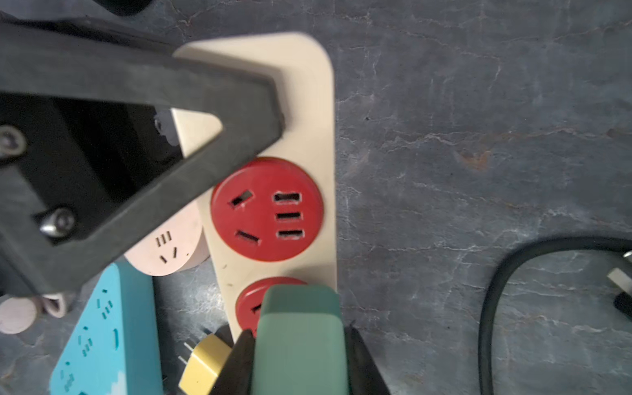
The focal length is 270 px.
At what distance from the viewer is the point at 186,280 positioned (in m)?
0.25

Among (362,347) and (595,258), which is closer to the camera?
(362,347)

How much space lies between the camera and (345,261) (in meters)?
0.21

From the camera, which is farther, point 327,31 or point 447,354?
point 327,31

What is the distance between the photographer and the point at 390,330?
20.4 cm

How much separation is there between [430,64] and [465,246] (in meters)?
0.12

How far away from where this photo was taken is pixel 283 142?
78 mm

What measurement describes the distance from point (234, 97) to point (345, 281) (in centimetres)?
17.4

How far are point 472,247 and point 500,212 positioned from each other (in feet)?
0.09

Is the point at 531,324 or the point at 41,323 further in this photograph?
the point at 41,323

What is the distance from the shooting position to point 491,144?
0.621ft

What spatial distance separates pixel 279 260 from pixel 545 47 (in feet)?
0.69

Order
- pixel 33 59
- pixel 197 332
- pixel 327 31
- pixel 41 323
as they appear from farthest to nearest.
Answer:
pixel 41 323 → pixel 197 332 → pixel 327 31 → pixel 33 59

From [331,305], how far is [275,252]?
23 mm

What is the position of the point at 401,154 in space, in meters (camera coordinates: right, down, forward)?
(0.061, -0.029, 0.203)

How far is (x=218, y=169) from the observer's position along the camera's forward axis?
0.236 feet

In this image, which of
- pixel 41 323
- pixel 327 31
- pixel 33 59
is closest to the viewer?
pixel 33 59

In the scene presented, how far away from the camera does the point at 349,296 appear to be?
0.696 feet

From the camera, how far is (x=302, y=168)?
81mm

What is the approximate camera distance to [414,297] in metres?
0.20

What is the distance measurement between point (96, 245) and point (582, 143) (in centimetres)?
24.6

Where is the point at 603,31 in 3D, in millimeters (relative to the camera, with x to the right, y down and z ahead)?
(171, -92, 175)

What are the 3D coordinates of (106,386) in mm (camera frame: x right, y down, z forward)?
(-174, 146, 217)
